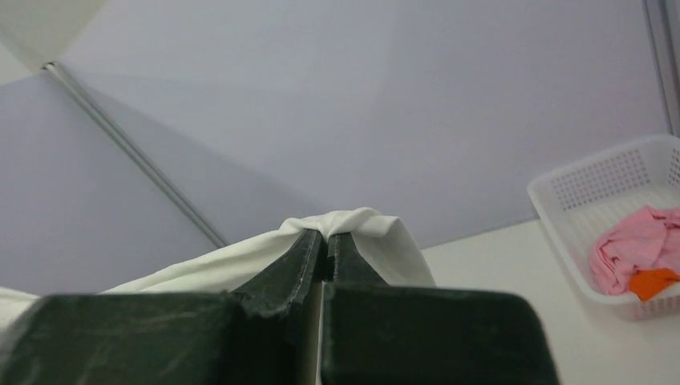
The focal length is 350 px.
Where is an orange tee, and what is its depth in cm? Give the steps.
Location: (651, 282)
Opposite edges: (632, 292), (669, 269)
Size in pixels = √((669 − 632)² + (292 − 269)²) = 44 px
Physical size ≈ 6.3 cm
Distance = focal length × physical size ÷ size in pixels = 350 × 6.3 ÷ 44 = 50.1 cm
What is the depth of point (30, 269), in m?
0.751
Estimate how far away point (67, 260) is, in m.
0.813
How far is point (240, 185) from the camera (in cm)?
101.2
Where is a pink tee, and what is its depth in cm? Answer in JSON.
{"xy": [633, 245], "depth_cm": 54.3}
